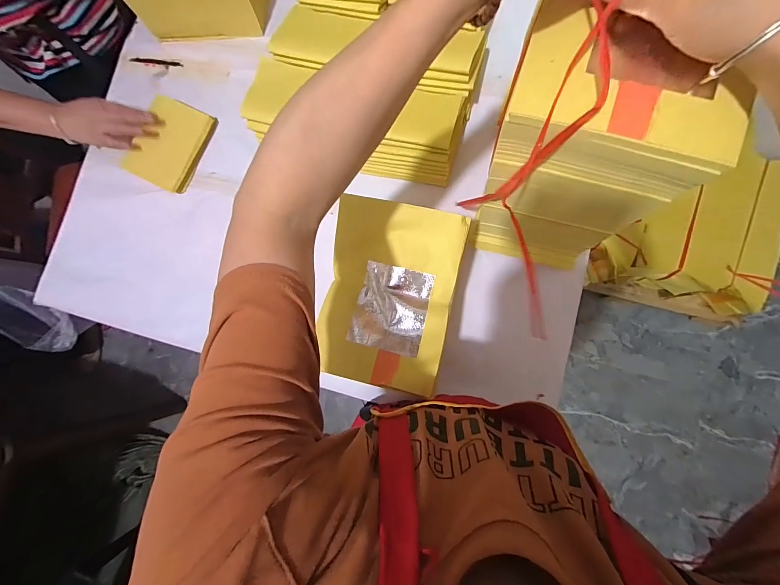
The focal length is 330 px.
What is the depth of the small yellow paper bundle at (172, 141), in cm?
63.2
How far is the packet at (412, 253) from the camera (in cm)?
39.8
